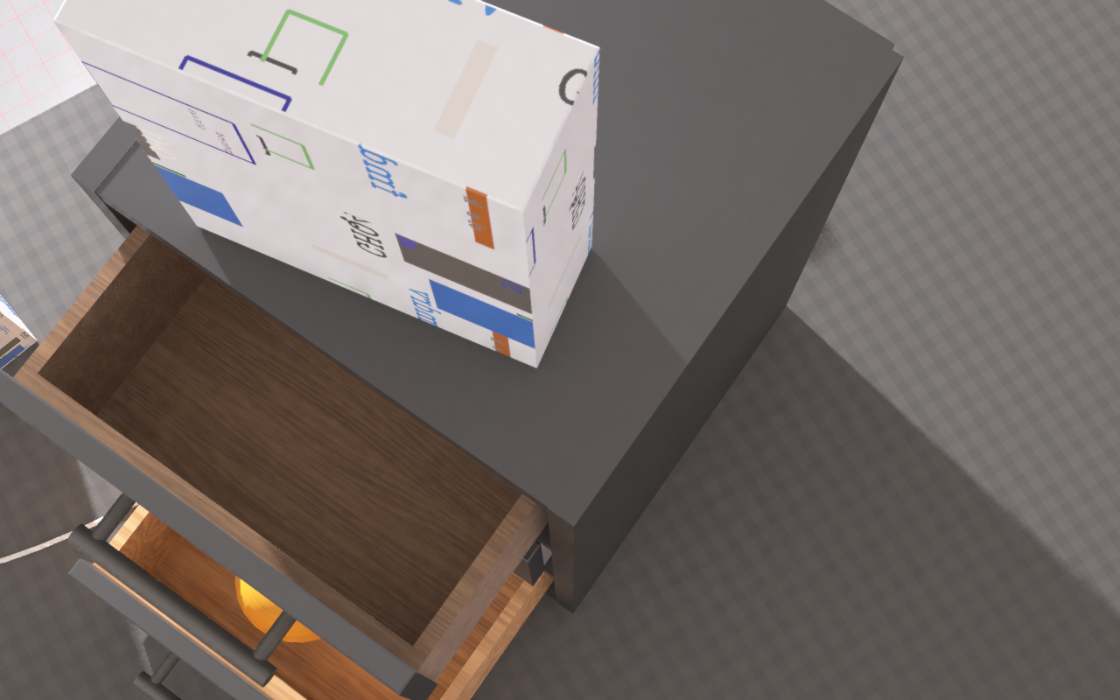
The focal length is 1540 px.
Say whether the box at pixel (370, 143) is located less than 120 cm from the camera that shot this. Yes.
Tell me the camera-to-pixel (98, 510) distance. 107.9 cm.
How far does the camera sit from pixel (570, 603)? 100.1 cm.
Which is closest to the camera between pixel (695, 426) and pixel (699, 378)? Pixel (699, 378).
